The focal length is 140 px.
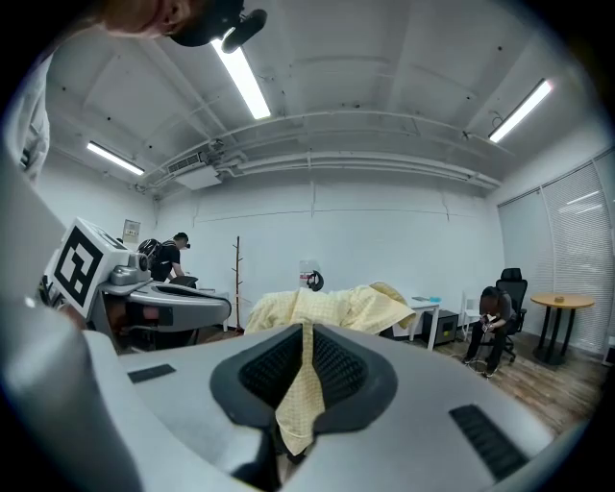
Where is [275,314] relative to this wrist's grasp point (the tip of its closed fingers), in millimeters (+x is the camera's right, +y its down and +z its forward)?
(-40, 40, 93)

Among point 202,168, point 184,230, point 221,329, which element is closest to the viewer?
point 202,168

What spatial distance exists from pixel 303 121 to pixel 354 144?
96.7 cm

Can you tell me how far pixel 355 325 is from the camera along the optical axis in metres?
0.177

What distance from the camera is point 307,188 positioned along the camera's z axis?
231.6 centimetres

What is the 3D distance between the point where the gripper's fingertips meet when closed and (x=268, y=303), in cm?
12.3

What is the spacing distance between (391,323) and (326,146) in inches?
113.19

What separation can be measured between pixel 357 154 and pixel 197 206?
3226 mm

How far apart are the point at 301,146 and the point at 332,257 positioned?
81.08 inches

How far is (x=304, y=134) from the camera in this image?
1846 millimetres

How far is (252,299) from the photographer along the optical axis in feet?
7.262

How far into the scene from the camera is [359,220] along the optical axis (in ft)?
7.002

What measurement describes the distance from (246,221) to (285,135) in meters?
1.549

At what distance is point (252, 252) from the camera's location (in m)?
2.310

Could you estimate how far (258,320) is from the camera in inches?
7.88

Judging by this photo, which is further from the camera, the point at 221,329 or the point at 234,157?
the point at 221,329

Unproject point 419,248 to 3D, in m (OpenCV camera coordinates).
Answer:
(1.753, -0.044, 1.937)

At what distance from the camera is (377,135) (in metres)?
2.045

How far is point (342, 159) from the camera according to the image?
179.4 cm

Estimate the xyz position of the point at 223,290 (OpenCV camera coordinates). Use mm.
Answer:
(-1482, 696, 2293)

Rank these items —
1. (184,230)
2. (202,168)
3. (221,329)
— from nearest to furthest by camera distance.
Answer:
(202,168) < (221,329) < (184,230)

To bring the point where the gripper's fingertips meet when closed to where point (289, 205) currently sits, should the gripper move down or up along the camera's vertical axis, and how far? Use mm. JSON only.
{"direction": "up", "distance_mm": 816}

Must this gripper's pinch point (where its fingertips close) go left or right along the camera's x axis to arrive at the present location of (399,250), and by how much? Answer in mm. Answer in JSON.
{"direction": "right", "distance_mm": 1404}

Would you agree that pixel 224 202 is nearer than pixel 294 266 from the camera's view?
No

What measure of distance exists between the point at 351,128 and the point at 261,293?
291.2cm

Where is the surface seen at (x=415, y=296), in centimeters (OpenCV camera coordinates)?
(165.8, 69.6, 186.6)
